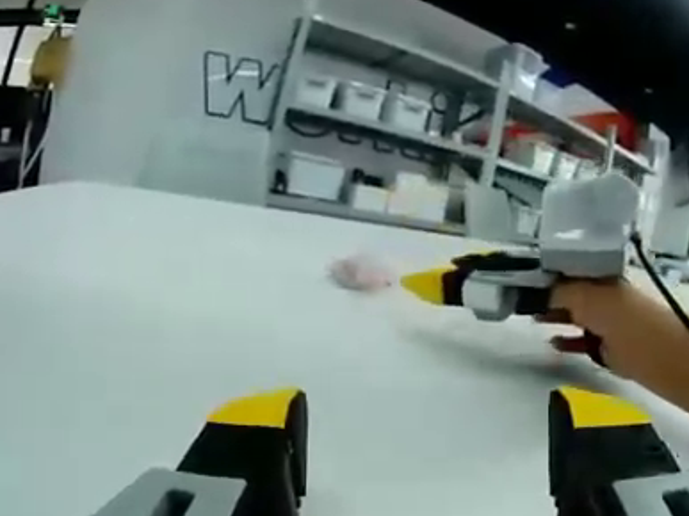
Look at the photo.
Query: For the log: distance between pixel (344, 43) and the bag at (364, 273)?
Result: 8.2 feet
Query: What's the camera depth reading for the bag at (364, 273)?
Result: 1.4 feet
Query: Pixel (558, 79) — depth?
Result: 11.6 feet
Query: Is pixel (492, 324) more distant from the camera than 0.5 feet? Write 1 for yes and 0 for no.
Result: 1
